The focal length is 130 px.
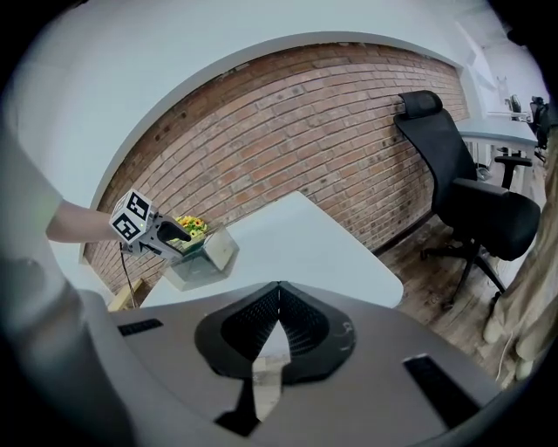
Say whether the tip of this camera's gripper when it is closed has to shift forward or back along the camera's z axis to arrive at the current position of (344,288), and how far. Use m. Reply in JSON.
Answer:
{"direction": "forward", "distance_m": 0.042}

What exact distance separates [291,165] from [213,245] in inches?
20.03

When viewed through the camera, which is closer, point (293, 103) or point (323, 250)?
point (323, 250)

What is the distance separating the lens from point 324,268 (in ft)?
0.63

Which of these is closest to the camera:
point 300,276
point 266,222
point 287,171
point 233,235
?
point 300,276

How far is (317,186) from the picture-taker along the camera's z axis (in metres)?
0.66

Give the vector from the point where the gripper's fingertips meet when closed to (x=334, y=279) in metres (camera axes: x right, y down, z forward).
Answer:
(0.083, 0.028, 0.061)

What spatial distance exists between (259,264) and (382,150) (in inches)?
34.40

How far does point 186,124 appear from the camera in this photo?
18.98 inches

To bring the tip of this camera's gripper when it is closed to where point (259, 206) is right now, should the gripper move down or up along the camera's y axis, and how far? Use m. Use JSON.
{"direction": "up", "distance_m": 0.129}

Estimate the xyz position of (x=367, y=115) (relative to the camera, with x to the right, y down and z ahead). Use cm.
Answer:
(47.6, -57.3, 52.4)

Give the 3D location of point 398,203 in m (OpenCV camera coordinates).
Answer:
(0.824, -0.121, 0.737)

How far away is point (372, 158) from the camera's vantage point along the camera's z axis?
2.015 feet

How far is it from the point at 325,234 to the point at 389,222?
86.9cm

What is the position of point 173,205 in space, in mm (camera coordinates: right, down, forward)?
(-602, -88, 625)

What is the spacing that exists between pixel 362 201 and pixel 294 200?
1.512 ft

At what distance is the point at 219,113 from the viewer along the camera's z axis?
48.5cm

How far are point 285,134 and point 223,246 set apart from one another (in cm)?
55.0

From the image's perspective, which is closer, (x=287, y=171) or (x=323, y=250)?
(x=323, y=250)

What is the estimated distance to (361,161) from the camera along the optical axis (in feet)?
2.03

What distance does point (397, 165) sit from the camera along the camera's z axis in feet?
2.08

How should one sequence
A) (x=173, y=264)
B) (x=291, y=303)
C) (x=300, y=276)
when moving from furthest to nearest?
(x=173, y=264) → (x=300, y=276) → (x=291, y=303)

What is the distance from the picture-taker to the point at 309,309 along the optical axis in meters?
0.06

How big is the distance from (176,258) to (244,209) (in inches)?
17.03

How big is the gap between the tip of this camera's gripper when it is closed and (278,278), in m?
0.12

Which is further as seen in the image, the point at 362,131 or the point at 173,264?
the point at 362,131

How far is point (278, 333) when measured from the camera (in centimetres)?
13.4
